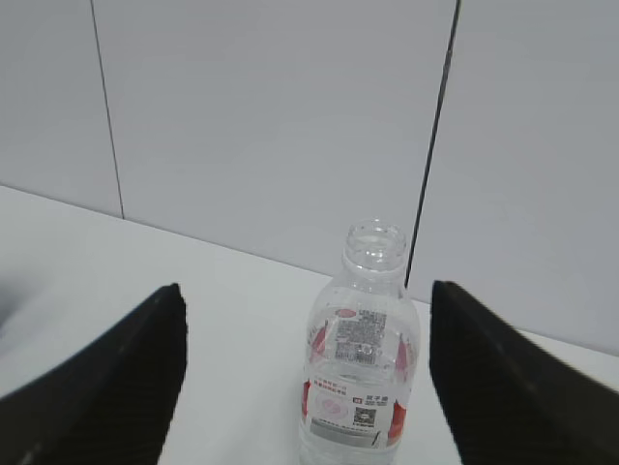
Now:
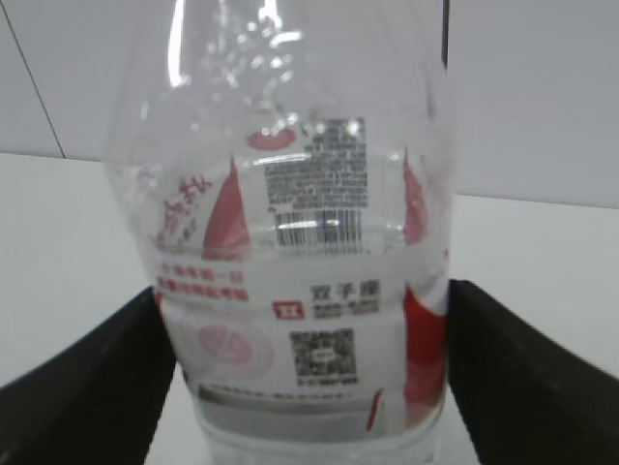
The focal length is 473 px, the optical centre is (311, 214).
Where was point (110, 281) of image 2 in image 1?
hidden
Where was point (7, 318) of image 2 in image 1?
hidden
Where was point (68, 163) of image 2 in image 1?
[126, 223]
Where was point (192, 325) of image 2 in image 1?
[320, 400]
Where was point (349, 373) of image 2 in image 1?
[371, 423]
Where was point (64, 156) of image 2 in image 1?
[122, 216]
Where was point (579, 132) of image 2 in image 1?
[494, 278]
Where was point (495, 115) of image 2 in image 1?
[444, 258]
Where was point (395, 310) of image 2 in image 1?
[391, 405]
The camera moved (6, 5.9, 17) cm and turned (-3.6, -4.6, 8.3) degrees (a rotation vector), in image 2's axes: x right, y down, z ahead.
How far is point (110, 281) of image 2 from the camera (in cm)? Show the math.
In image 1: hidden, so can't triangulate
Depth by eye ≈ 32.9 cm
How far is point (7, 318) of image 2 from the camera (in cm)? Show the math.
In image 1: hidden, so can't triangulate
Depth by eye ≈ 30.7 cm
